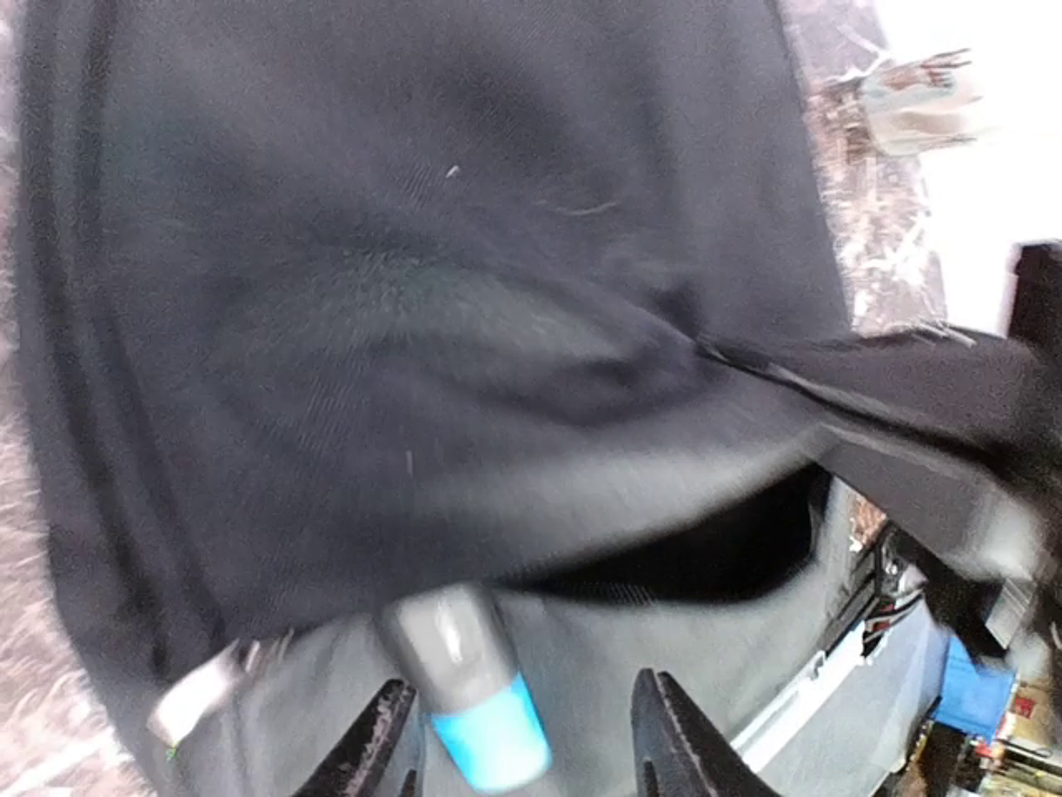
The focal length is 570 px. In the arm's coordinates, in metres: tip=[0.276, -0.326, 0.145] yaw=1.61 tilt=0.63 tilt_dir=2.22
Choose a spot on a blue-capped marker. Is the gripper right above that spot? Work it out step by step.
Blue-capped marker: at (473, 706)
Spot straight below the gripper: (347, 524)
Error right in the picture ≈ 0.006 m
Error up in the picture ≈ -0.026 m
Picture right, in the arm's axes = (cos(yaw), sin(yaw)) = (cos(1.61), sin(1.61)) = (-0.039, 0.999)
Picture up, in the arm's axes = (-sin(yaw), cos(yaw)) = (-0.999, -0.039)
Move = error right · picture right + error up · picture up = 0.006 · (-0.039, 0.999) + (-0.026) · (-0.999, -0.039) = (0.026, 0.007) m
New position = tip + move = (0.276, -0.326) + (0.026, 0.007) = (0.302, -0.319) m
Length of the move = √(0.026² + 0.007²) = 0.027 m
Lined up (within 0.02 m)? 0.027 ≥ 0.02, so no
